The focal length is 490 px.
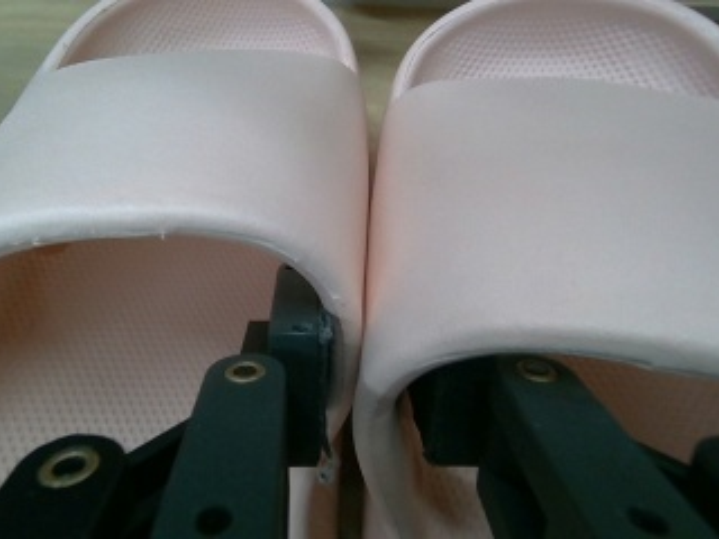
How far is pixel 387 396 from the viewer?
0.077m

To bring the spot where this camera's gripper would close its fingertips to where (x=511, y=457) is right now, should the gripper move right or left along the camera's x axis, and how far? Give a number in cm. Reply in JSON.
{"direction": "right", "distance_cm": 2.0}

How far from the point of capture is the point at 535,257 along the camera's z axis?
0.248ft

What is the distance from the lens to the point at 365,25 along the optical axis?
20.5 cm

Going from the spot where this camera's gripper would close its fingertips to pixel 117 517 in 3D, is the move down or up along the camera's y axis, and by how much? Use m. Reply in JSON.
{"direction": "down", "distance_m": 0.021}

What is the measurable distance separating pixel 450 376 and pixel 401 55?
0.157 meters

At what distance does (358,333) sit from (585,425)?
0.122 ft

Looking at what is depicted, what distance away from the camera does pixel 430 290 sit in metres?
0.075

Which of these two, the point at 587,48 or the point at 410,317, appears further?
the point at 587,48

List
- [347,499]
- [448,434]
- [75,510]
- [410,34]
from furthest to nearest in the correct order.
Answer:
[410,34], [347,499], [448,434], [75,510]

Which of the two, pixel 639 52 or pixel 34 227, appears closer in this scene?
pixel 34 227

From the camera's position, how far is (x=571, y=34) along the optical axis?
137mm

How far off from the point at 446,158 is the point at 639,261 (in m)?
0.038

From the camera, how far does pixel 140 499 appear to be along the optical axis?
2.29 inches

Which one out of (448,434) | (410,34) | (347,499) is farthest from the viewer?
(410,34)

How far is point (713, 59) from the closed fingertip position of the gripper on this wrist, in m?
0.109

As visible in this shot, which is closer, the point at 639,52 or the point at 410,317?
the point at 410,317

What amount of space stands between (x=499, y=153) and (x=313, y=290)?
4.4cm

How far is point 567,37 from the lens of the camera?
5.39 inches

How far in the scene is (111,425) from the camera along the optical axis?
0.419ft

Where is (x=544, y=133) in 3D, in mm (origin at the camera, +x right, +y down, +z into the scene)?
(36, -26, 97)

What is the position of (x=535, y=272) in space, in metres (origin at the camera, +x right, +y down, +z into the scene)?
(0.026, 0.001, 0.073)

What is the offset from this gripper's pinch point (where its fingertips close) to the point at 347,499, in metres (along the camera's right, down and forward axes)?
(-0.003, 0.049, 0.004)

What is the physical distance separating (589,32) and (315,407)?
12.4cm

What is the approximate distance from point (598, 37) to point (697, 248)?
0.082 metres

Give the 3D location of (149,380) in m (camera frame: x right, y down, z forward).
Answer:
(-0.062, 0.033, 0.139)

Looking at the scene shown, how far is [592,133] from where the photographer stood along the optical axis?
0.319 feet
